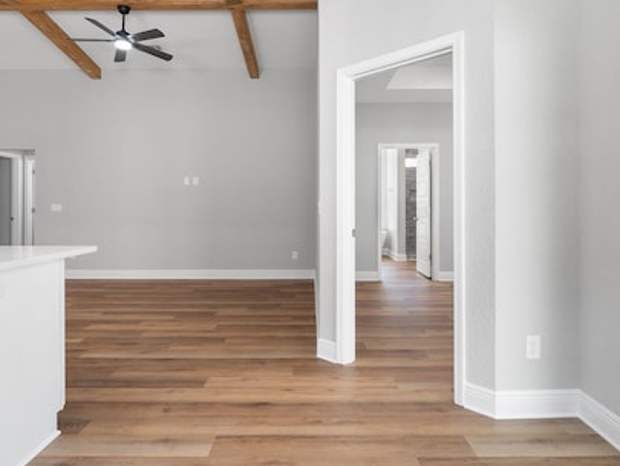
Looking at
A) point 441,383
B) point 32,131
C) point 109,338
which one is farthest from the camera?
point 32,131

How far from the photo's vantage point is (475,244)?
2.42 meters

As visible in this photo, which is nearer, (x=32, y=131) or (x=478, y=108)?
(x=478, y=108)

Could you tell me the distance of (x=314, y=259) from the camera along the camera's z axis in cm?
672

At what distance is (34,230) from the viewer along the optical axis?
6.87m

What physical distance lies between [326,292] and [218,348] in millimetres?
966

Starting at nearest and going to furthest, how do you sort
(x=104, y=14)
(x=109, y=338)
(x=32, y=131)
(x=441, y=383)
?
(x=441, y=383) → (x=109, y=338) → (x=104, y=14) → (x=32, y=131)

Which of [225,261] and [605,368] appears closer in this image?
[605,368]

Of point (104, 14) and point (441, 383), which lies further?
point (104, 14)

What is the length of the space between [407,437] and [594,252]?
49.7 inches

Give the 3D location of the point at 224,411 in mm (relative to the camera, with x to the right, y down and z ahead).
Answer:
(-448, 933, 2473)

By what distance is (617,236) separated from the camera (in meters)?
2.06

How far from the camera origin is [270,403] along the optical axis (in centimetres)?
257

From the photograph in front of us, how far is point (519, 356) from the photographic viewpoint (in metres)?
2.36

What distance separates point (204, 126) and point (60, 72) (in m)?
2.23

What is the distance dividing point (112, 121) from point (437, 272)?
5.26m

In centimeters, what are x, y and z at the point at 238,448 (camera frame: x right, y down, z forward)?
(-32, 95, 210)

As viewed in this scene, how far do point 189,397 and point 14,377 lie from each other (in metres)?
0.96

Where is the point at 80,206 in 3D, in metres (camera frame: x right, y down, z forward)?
(-3.38, -0.40, 6.84)

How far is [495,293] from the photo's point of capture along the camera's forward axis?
7.69 feet

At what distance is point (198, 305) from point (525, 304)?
3.60m

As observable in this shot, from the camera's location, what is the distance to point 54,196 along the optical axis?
22.4ft

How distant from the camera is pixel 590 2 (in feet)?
7.19
